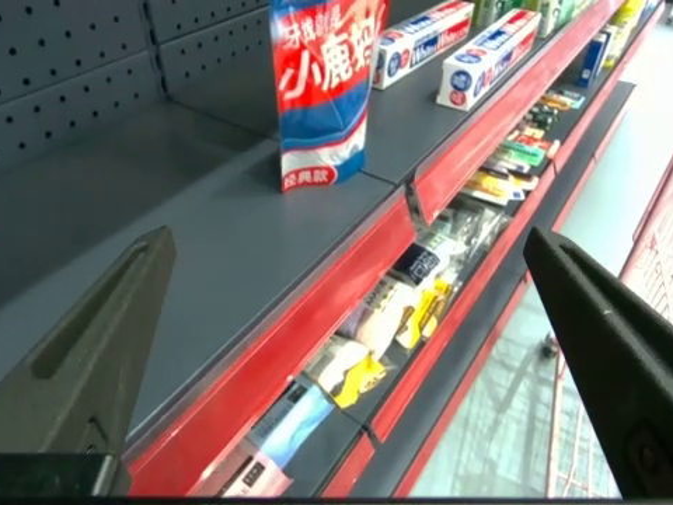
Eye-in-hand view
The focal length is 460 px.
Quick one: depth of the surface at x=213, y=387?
9.9 inches
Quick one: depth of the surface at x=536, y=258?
5.0 inches
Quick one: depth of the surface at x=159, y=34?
20.4 inches
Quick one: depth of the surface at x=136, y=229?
13.7 inches
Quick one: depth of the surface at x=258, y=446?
24.1 inches
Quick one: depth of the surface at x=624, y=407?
3.6 inches
